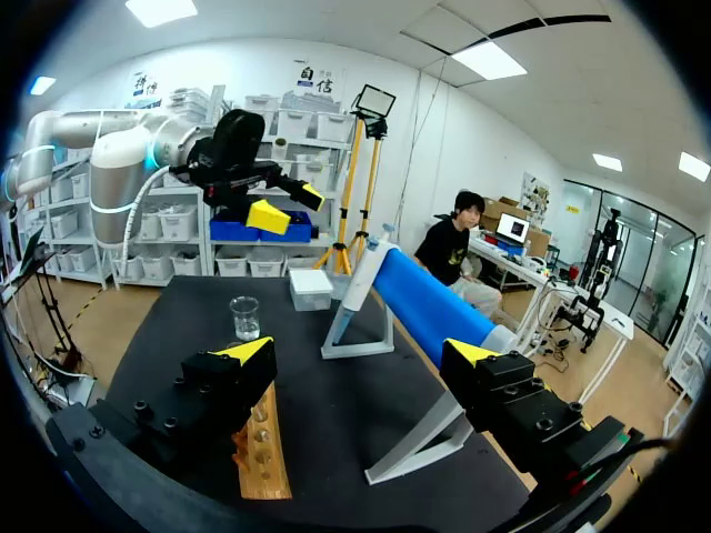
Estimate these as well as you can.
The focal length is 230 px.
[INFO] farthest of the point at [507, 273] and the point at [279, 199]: The point at [507, 273].
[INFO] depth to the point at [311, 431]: 1.0 feet.
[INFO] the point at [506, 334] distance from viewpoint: 0.5 feet.
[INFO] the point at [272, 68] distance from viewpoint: 5.4 feet.
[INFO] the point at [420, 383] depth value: 1.4 feet.
